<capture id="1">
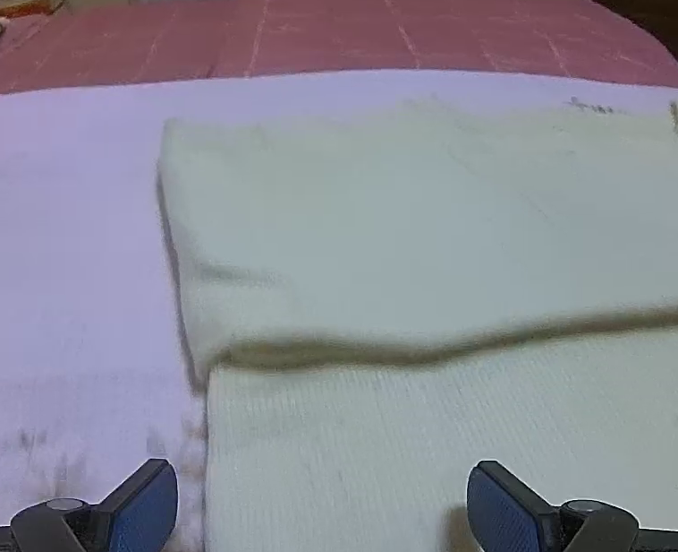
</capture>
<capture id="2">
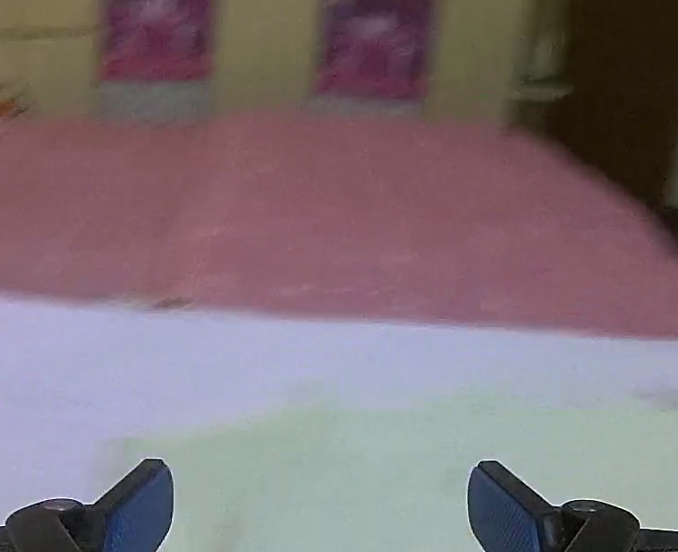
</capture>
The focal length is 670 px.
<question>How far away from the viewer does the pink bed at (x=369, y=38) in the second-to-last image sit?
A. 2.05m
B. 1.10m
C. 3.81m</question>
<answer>B. 1.10m</answer>
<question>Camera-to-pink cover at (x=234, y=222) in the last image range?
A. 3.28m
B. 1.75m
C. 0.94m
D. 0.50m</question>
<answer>C. 0.94m</answer>
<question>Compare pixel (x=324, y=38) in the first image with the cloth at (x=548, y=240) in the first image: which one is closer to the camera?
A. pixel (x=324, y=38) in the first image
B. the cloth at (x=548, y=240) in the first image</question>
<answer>B. the cloth at (x=548, y=240) in the first image</answer>
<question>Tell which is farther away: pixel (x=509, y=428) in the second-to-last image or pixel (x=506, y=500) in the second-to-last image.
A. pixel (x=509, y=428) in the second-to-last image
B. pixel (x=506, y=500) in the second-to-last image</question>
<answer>A. pixel (x=509, y=428) in the second-to-last image</answer>
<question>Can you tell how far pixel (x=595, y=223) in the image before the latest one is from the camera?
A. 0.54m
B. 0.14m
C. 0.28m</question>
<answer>C. 0.28m</answer>
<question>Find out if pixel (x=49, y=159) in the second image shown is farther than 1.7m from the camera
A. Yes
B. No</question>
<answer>B. No</answer>
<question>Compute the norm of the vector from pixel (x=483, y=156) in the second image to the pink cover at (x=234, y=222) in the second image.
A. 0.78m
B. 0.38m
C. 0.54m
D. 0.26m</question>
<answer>A. 0.78m</answer>
